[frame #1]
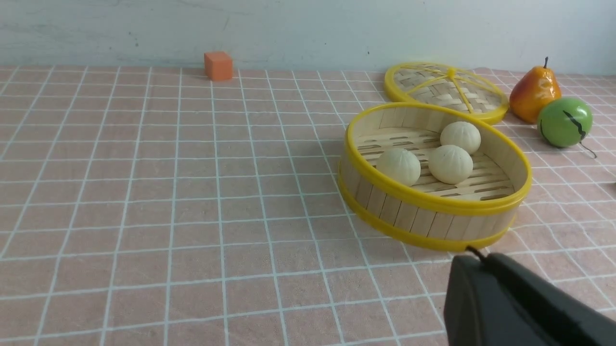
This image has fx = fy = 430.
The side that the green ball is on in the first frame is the right.
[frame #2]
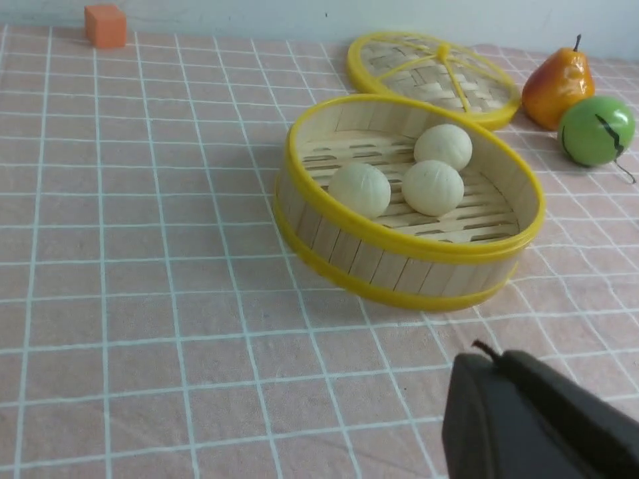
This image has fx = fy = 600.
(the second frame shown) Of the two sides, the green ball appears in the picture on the right.
